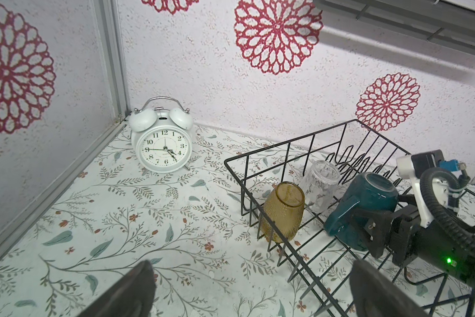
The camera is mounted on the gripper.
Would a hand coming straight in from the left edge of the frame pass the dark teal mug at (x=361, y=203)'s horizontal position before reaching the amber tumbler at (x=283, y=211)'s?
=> no
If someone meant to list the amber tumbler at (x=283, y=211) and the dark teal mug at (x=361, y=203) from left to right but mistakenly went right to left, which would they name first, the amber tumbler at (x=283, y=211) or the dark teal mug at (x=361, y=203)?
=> the dark teal mug
